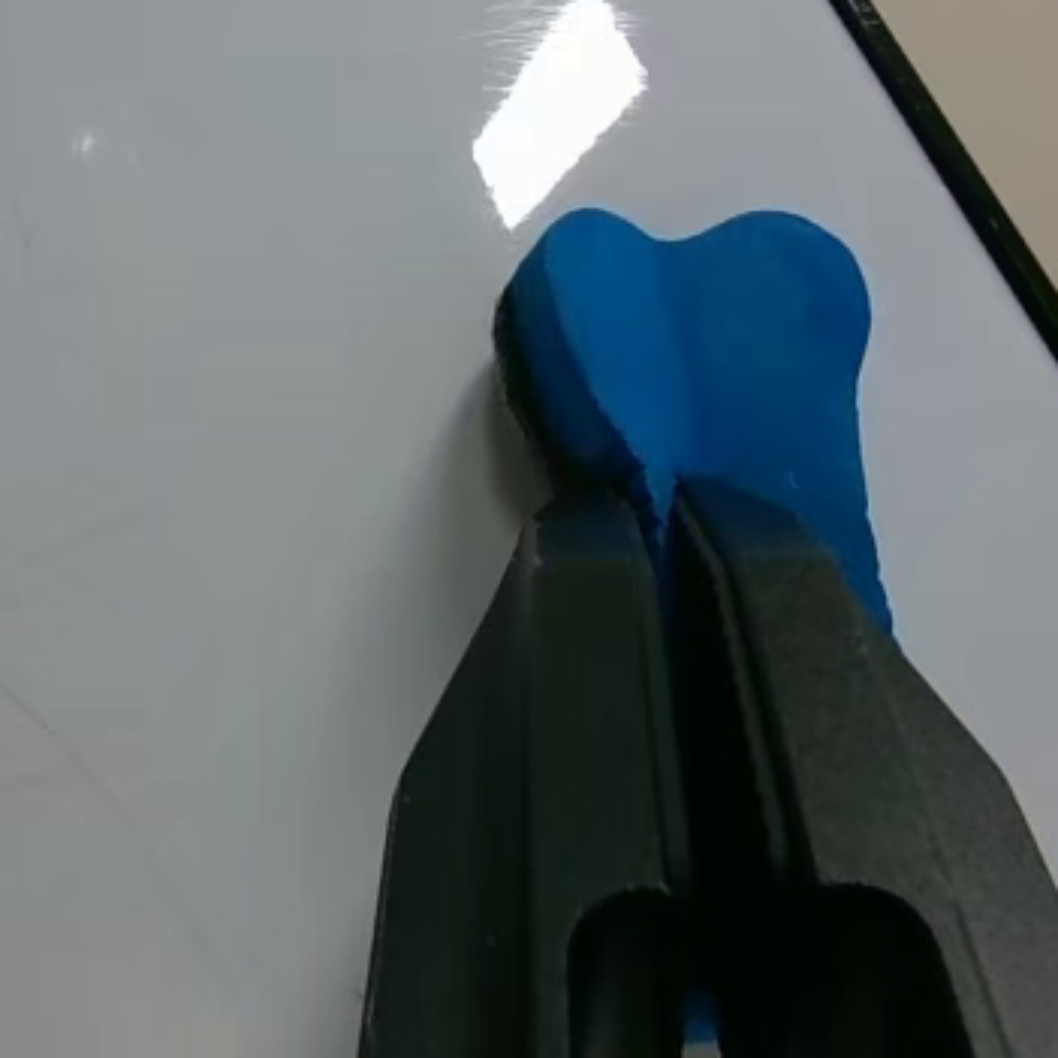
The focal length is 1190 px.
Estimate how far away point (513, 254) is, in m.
0.130
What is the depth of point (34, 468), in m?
0.116
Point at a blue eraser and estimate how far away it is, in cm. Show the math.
Position in the image: (700, 354)
Edge pixels: (534, 433), (856, 412)
Apparent size = √((856 - 534)² + (433 - 412)²) = 323 px
True size ≈ 3.0 cm
Distance = focal length · true size / apparent size = 1190 · 3.0 / 323 = 11.1 cm
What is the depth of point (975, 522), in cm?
12.7
